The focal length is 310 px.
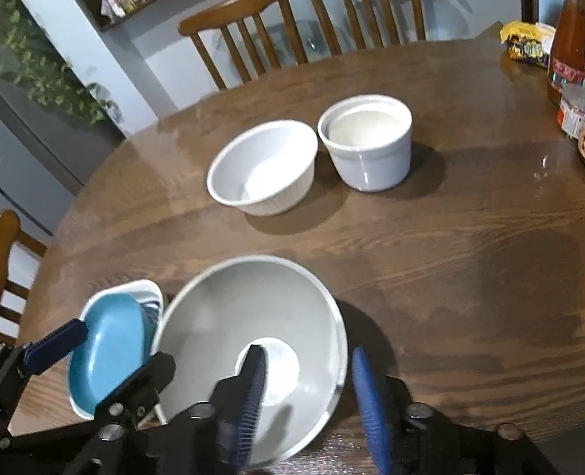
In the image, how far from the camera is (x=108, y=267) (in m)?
0.37

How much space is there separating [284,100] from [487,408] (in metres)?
0.46

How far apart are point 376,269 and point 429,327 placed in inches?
2.48

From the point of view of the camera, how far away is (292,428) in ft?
0.54

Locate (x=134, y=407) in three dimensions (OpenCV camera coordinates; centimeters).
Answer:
(-6.8, 6.8, 10.3)

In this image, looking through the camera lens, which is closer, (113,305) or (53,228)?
(113,305)

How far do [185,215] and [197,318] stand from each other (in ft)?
0.58

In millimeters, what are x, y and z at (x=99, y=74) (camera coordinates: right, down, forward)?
(-859, -749, 1042)

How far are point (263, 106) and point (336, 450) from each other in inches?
18.13

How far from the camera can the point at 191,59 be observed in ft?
3.97

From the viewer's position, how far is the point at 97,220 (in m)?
0.47

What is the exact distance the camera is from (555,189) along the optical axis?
0.21 m

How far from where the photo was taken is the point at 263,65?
3.575ft

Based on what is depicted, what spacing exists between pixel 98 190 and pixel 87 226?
0.10 meters

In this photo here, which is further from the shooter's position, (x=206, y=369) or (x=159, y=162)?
(x=159, y=162)

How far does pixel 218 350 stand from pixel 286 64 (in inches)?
50.67

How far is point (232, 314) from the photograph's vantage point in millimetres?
226

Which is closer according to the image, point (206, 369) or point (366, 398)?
point (366, 398)

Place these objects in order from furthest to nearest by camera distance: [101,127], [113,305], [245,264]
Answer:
1. [101,127]
2. [113,305]
3. [245,264]

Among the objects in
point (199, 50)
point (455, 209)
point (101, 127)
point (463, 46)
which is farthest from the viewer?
point (101, 127)

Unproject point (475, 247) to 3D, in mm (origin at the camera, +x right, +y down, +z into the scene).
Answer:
(145, 4, 216)

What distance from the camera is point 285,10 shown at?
87.1 centimetres

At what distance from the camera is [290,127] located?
1.017ft
